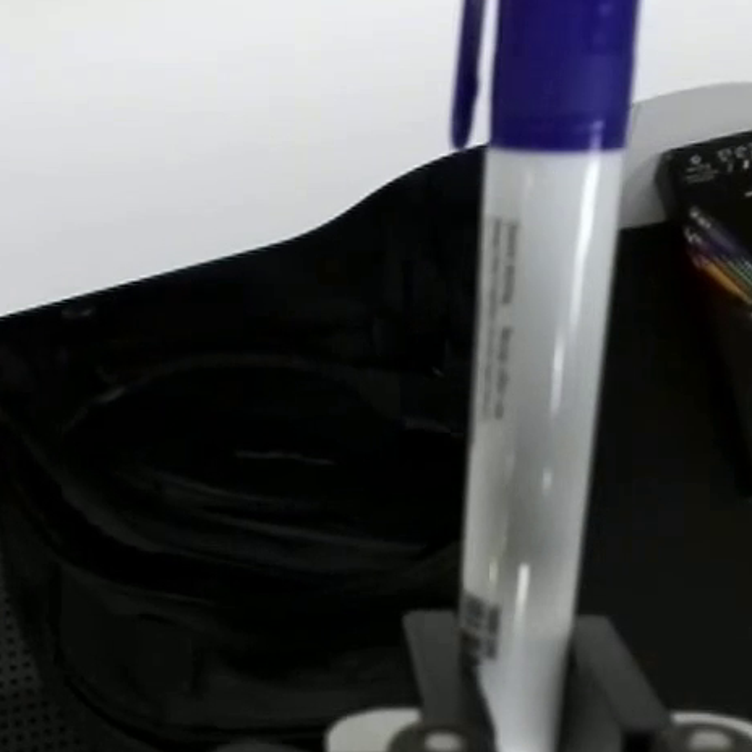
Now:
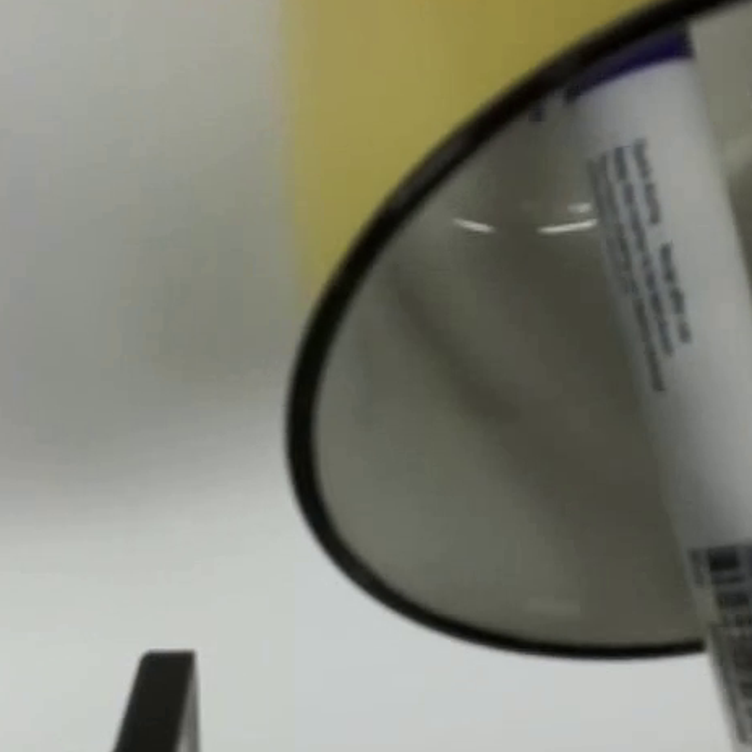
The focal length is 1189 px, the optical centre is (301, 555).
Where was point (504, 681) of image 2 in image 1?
out of view
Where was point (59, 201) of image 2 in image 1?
out of view
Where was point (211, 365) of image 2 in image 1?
out of view
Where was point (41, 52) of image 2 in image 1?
out of view
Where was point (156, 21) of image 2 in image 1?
out of view
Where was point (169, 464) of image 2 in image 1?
out of view
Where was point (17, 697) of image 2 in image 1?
out of view
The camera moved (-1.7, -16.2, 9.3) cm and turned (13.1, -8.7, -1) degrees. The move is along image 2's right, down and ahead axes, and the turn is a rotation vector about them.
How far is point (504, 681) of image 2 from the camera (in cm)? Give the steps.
In image 1: out of view, so can't triangulate
Depth ≈ 33.6 cm
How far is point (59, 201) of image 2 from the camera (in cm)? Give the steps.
In image 1: out of view, so can't triangulate
Depth ≈ 19.5 cm
